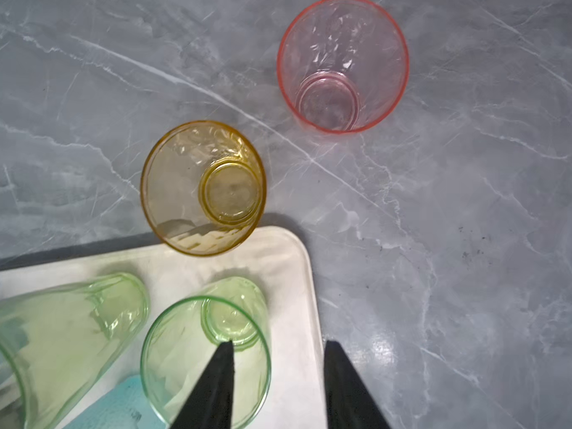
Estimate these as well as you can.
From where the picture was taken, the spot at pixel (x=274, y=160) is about 27.0 cm away.
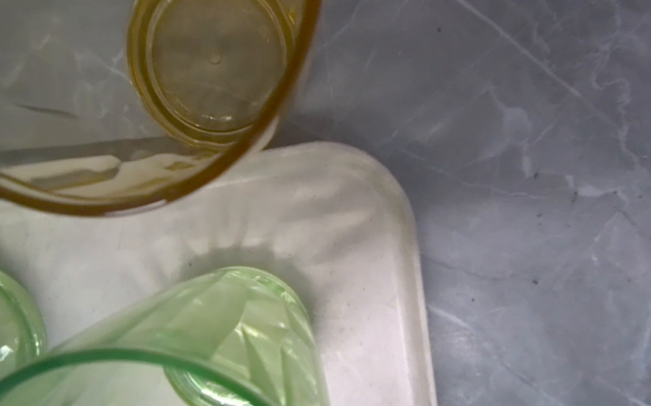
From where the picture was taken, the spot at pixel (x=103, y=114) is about 15.9 cm away.
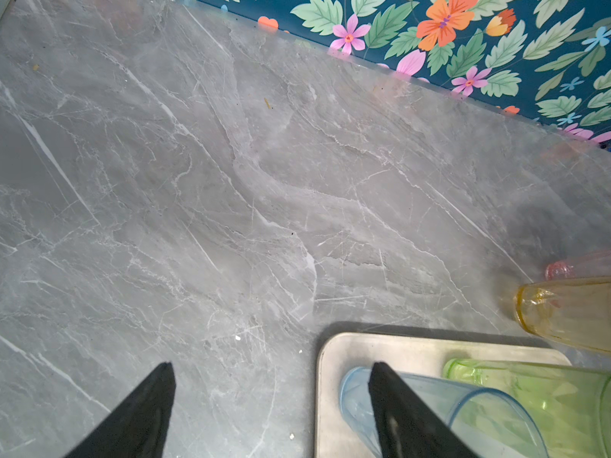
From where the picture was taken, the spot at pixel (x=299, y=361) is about 27.7 cm away.
